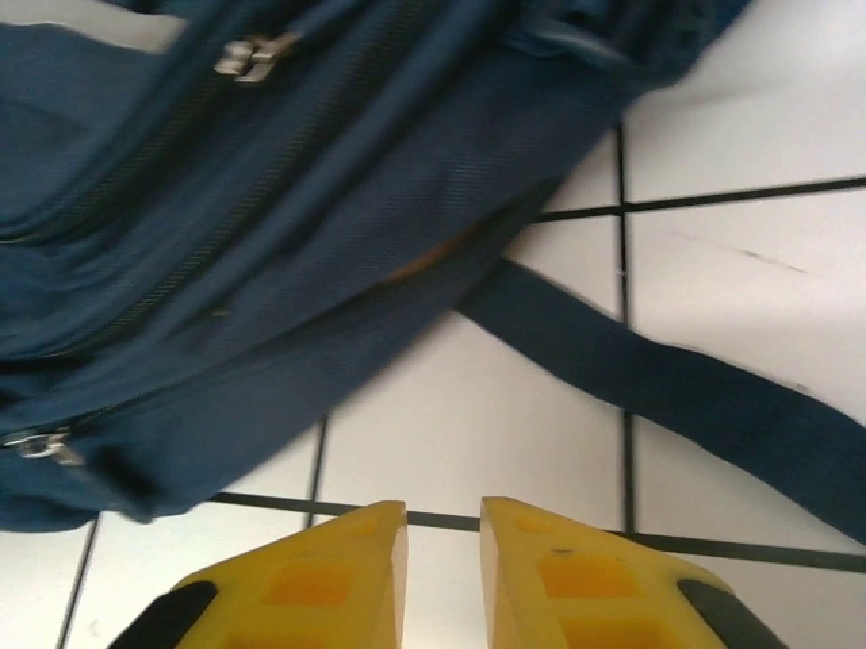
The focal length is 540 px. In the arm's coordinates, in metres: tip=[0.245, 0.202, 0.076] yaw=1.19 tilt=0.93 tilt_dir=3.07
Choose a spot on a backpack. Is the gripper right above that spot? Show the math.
Backpack: at (271, 175)
Going straight down, the gripper lands at: (533, 537)
Gap right in the image ~ -0.033 m
Gap up in the image ~ 0.073 m
Image right, in the arm's axes = (cos(yaw), sin(yaw)) = (cos(1.19), sin(1.19)) = (0.372, 0.928)
Image up, in the arm's axes = (-sin(yaw), cos(yaw)) = (-0.928, 0.372)
Move = gap right * image right + gap up * image up = -0.033 * (0.372, 0.928) + 0.073 * (-0.928, 0.372) = (-0.080, -0.003) m
Target = tip + move = (0.245, 0.202) + (-0.080, -0.003) = (0.165, 0.199) m
Length of the move = sqrt((-0.080)**2 + (-0.003)**2) = 0.080 m
Lined up (within 0.02 m)? 0.080 >= 0.02, so no
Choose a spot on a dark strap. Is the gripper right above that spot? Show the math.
Dark strap: at (704, 399)
Going straight down, the gripper lands at: (533, 537)
Gap right in the image ~ 0.049 m
Gap up in the image ~ 0.033 m
Image right, in the arm's axes = (cos(yaw), sin(yaw)) = (cos(1.19), sin(1.19)) = (0.372, 0.928)
Image up, in the arm's axes = (-sin(yaw), cos(yaw)) = (-0.928, 0.372)
Move = gap right * image right + gap up * image up = 0.049 * (0.372, 0.928) + 0.033 * (-0.928, 0.372) = (-0.012, 0.058) m
Target = tip + move = (0.245, 0.202) + (-0.012, 0.058) = (0.233, 0.260) m
Length of the move = sqrt((-0.012)**2 + 0.058**2) = 0.059 m
Lined up (within 0.02 m)? 0.059 >= 0.02, so no
